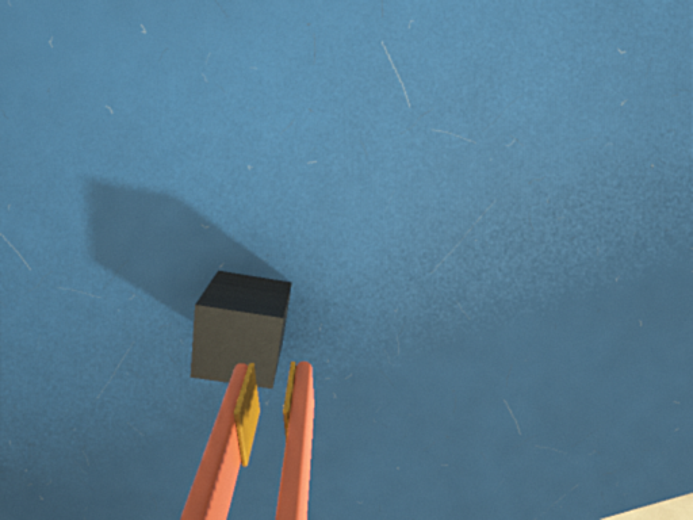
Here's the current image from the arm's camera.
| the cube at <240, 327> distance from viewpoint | 7.9 inches |
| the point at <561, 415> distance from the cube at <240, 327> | 8.4 inches |
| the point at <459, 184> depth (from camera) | 8.7 inches |
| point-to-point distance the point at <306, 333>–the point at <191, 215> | 3.6 inches |
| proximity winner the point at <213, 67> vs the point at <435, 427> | The point at <213, 67> |
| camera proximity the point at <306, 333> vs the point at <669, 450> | The point at <306, 333> |
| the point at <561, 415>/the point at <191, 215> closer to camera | The point at <191, 215> |
